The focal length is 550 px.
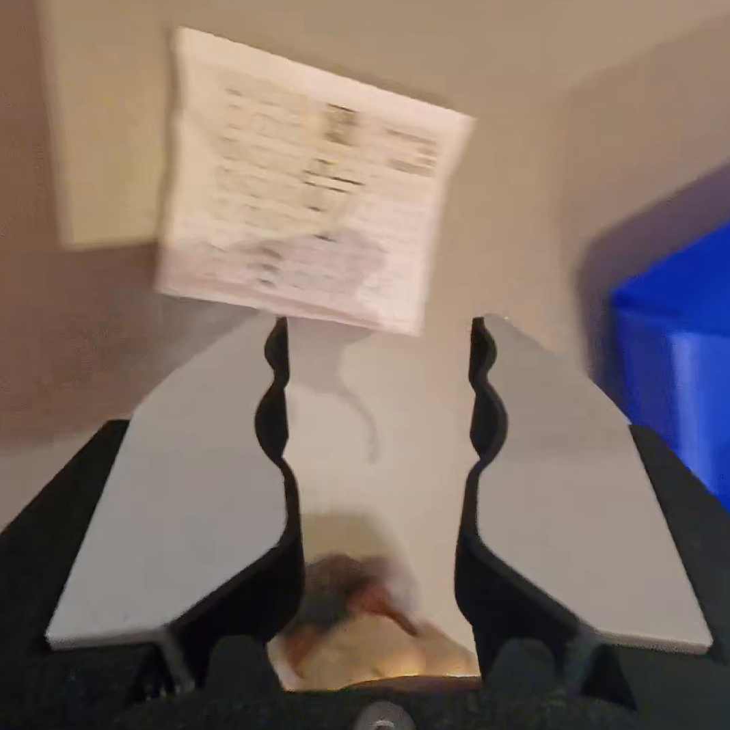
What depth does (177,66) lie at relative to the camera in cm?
15.2

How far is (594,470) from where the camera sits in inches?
3.25

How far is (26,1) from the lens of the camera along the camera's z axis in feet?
0.445

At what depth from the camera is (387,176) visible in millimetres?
177

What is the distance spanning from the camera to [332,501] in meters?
0.228

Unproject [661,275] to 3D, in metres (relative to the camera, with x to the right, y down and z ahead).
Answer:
(0.130, -0.039, 0.235)

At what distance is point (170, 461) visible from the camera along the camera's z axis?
8.5cm

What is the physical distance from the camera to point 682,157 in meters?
0.230

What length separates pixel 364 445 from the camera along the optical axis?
22.4 cm

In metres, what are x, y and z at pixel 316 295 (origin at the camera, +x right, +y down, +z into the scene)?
(-0.016, -0.024, 0.192)

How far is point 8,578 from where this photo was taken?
6.8 cm

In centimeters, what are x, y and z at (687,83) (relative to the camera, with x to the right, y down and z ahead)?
(13.1, -11.4, 21.7)
